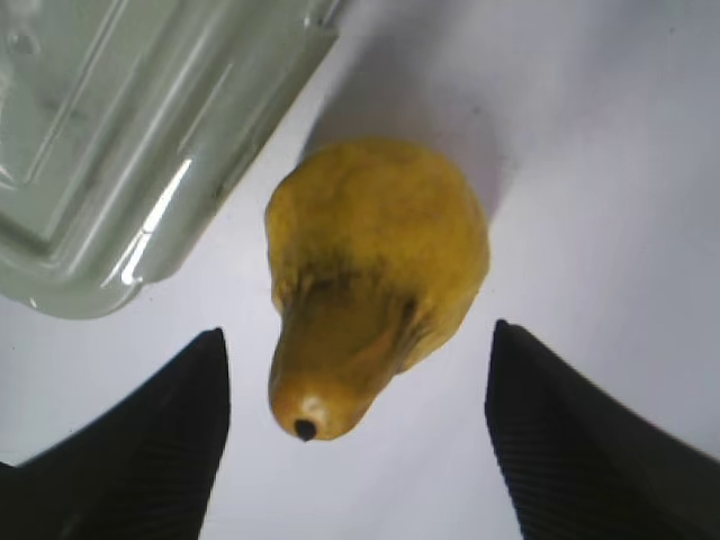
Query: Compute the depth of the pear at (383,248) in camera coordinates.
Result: approx. 14cm
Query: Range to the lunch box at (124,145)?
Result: approx. 13cm
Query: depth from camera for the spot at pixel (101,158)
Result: approx. 14cm
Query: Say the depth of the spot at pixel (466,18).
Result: approx. 17cm
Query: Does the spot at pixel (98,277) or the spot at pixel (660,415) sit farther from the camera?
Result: the spot at pixel (660,415)
